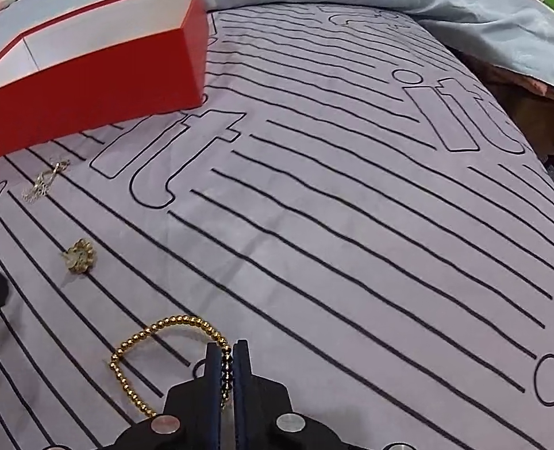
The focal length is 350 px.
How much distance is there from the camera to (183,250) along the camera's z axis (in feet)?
0.582

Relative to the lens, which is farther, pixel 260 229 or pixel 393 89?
pixel 393 89

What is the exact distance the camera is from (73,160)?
8.99 inches

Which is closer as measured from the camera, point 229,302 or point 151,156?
point 229,302

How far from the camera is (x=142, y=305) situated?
160 millimetres

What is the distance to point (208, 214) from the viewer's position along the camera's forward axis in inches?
7.49

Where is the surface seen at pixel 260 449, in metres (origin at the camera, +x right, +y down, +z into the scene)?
(-0.002, 0.049, 0.068)

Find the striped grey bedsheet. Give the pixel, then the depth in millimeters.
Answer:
(341, 237), 176 millimeters

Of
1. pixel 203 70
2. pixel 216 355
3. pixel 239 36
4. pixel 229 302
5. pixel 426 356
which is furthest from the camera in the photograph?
pixel 239 36

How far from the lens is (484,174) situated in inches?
7.84

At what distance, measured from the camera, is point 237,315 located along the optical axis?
0.155 meters

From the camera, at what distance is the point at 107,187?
0.209 meters

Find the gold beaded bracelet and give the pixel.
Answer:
(133, 353)

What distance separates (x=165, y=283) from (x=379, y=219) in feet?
0.373

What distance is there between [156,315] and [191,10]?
0.226 m

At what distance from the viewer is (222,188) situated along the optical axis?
0.657 ft

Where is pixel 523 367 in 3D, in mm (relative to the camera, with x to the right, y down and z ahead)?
(121, 62, 130)

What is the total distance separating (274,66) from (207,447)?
11.18 inches

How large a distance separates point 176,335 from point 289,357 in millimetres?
52
